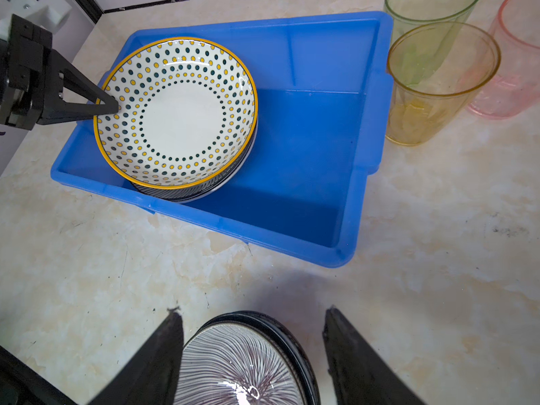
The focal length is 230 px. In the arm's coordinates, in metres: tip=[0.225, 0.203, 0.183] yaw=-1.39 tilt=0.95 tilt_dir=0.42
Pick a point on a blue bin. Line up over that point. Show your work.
Blue bin: pixel (290, 204)
Going straight down, the gripper lands at: (298, 312)
Error right in the picture: about 0.001 m
Error up in the picture: about 0.113 m
Picture right, in the arm's axes = (cos(yaw), sin(yaw)) = (cos(-1.39), sin(-1.39)) = (0.180, -0.984)
Picture up, in the arm's axes = (-sin(yaw), cos(yaw)) = (0.984, 0.180)
Move = error right * picture right + error up * picture up = 0.001 * (0.180, -0.984) + 0.113 * (0.984, 0.180) = (0.111, 0.019) m
Target = tip + move = (0.225, 0.203) + (0.111, 0.019) = (0.336, 0.222) m
Distance to move = sqrt(0.111^2 + 0.019^2) = 0.113 m
Already lined up (within 0.02 m)? 0.113 >= 0.02, so no
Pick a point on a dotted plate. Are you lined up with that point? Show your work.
Dotted plate: pixel (179, 130)
Going straight down, the gripper lands at: (298, 312)
Error right in the picture: about -0.134 m
Error up in the picture: about 0.211 m
Picture right, in the arm's axes = (cos(yaw), sin(yaw)) = (cos(-1.39), sin(-1.39)) = (0.180, -0.984)
Picture up, in the arm's axes = (-sin(yaw), cos(yaw)) = (0.984, 0.180)
Move = error right * picture right + error up * picture up = -0.134 * (0.180, -0.984) + 0.211 * (0.984, 0.180) = (0.184, 0.170) m
Target = tip + move = (0.225, 0.203) + (0.184, 0.170) = (0.409, 0.373) m
Distance to move = sqrt(0.184^2 + 0.170^2) = 0.251 m
Lined up (within 0.02 m)? 0.251 >= 0.02, so no
